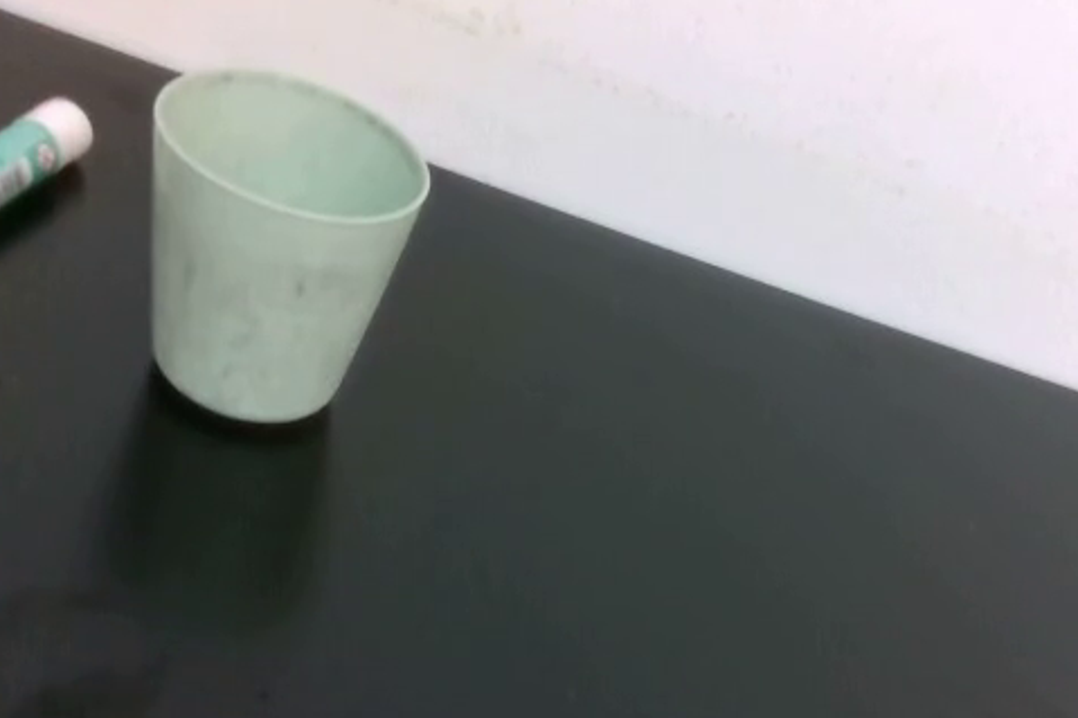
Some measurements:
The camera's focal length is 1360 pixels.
What's the minimum gripper opening that fits around the green cup (mm)? Leave out the unit.
Answer:
71
Length of the green cup (longest side) (mm)? Leave out the unit.
Answer:
105
